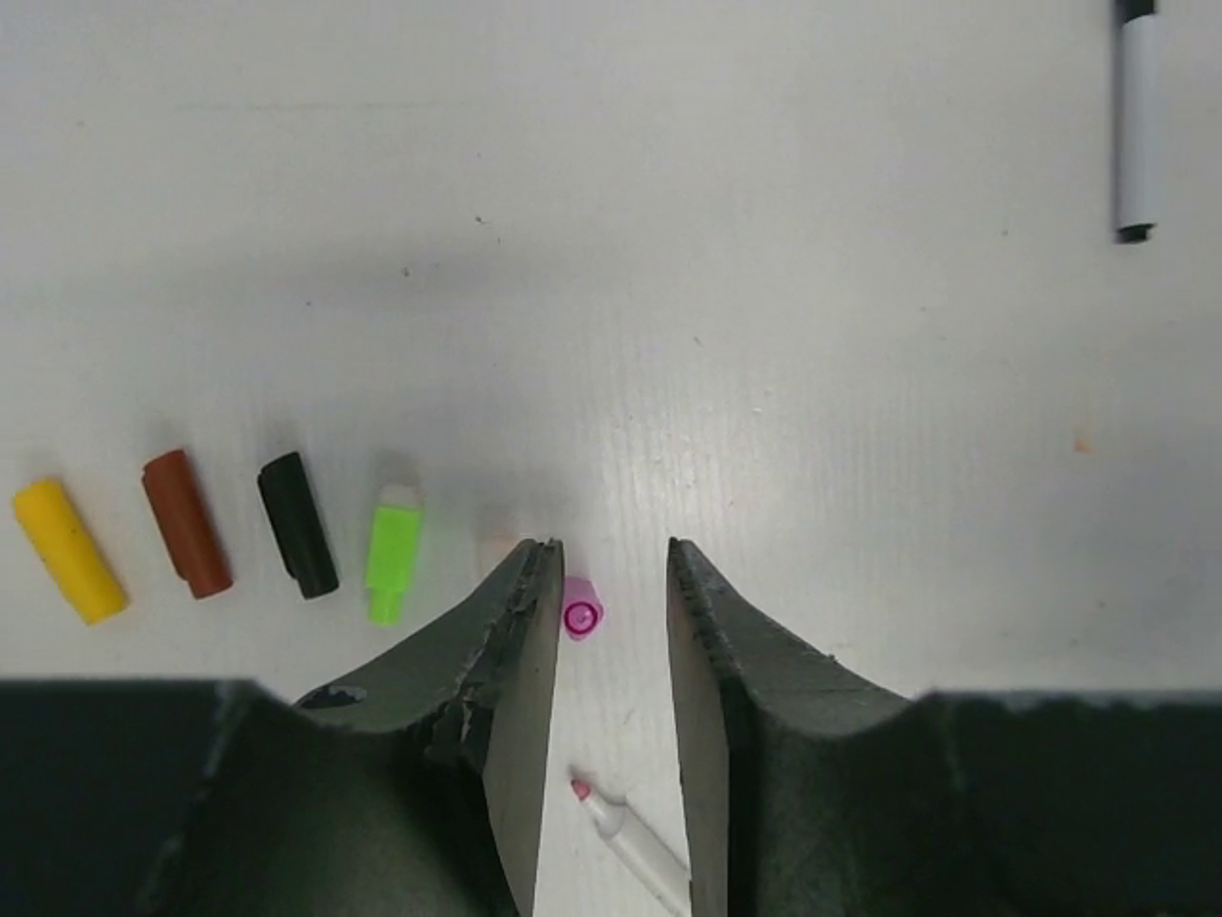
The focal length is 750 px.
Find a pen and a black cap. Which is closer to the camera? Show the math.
Pen: at (634, 841), depth: about 23.9 cm
Black cap: at (287, 495), depth: about 21.2 cm
Compare the depths: 21.2 < 23.9
Answer: black cap
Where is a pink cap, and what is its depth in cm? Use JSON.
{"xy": [583, 610], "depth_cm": 20.5}
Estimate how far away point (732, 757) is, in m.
0.062
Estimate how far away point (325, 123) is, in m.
0.217
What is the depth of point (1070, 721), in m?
0.033
